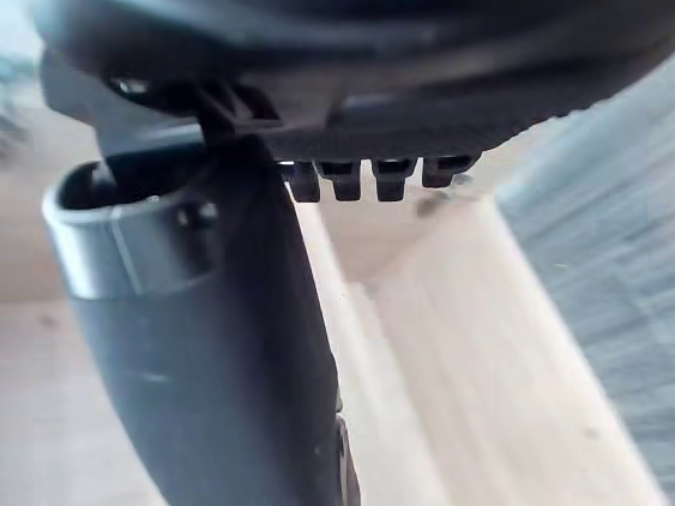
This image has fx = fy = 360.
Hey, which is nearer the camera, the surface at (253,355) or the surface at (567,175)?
The surface at (253,355)
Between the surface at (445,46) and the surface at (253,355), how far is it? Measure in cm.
Roughly 5.5 cm
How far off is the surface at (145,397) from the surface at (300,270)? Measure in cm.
Roughly 3.4 cm
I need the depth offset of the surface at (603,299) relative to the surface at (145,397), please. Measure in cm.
Roughly 50.2 cm
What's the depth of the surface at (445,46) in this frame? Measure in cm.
Roughly 4.6 cm
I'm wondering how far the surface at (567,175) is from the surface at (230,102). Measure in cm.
Roughly 69.7 cm
